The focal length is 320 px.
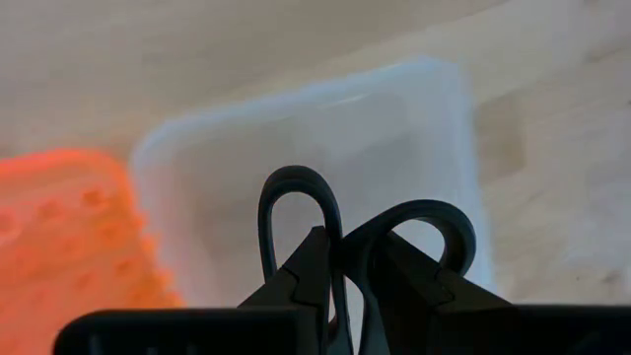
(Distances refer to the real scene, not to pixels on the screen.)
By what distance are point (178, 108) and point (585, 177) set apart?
0.832ft

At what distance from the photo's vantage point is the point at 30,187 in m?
0.12

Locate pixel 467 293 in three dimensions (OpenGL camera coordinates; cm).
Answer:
(2.9, -2.2, -6.2)

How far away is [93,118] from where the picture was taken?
0.12 m

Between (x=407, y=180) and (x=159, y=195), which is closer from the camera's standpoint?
(x=159, y=195)

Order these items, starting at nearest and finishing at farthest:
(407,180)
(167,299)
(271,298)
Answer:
(271,298)
(167,299)
(407,180)

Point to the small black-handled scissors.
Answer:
(301,192)

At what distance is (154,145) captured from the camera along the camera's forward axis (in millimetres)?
133

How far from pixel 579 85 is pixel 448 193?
11.1cm

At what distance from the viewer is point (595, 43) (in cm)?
19.3

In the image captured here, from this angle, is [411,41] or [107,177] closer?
[107,177]

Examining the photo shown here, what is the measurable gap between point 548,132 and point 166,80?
216 mm

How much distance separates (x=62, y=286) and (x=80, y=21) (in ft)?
0.35

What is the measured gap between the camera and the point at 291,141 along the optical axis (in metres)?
0.15

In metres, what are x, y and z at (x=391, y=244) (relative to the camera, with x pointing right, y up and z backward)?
(0.020, -0.018, -0.089)

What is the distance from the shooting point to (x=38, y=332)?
133 mm

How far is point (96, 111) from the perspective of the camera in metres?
0.12

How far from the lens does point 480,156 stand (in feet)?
0.60
